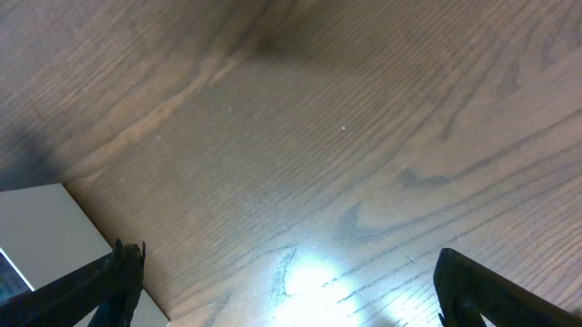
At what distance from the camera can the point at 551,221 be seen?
272 millimetres

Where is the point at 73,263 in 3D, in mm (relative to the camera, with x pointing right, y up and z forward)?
(-193, -91, 262)

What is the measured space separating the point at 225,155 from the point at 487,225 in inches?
10.30

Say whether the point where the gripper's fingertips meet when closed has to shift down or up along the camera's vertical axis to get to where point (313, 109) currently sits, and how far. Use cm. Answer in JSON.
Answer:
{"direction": "up", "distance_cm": 8.6}

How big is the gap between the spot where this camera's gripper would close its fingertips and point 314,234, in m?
0.204

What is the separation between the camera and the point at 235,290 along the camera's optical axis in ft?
0.996

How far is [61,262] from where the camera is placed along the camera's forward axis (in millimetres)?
253

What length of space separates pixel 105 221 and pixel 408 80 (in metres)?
0.341

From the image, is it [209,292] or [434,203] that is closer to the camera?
[434,203]

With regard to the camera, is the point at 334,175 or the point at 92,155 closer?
the point at 334,175

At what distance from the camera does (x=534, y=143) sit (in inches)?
10.62

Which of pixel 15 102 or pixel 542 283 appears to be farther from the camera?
pixel 15 102

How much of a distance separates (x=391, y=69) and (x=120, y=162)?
0.949 feet

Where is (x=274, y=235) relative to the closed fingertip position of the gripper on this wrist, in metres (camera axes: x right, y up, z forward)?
(-0.014, -0.039, 0.202)

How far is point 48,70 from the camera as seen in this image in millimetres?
311

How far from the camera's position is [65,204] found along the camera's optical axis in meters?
0.300

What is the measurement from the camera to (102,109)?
307 mm

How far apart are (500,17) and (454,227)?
0.651 feet

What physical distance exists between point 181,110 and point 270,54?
106 millimetres

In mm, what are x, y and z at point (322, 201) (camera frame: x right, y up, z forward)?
(34, -38, 291)

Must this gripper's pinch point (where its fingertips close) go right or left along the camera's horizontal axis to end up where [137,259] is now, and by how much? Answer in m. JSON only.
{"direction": "left", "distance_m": 0.048}

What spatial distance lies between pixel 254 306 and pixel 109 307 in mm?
246

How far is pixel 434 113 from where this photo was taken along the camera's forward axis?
0.909 feet

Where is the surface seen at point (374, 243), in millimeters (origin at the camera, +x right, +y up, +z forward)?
(84, -80, 288)

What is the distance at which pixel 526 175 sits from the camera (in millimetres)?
272
